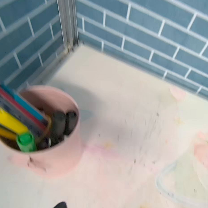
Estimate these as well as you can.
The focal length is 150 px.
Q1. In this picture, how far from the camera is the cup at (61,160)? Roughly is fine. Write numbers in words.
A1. twenty-five centimetres

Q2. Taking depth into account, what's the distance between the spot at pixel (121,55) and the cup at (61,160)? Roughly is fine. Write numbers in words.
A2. thirty-four centimetres

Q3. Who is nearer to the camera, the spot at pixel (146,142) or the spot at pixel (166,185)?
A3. the spot at pixel (166,185)

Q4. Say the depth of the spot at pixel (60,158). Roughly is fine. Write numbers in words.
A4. twenty-four centimetres

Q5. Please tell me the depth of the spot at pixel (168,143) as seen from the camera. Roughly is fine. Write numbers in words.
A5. thirty-three centimetres

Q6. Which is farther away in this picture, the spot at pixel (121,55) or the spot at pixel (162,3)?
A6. the spot at pixel (121,55)

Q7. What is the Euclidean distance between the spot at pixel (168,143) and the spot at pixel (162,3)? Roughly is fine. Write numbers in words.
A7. thirty-one centimetres

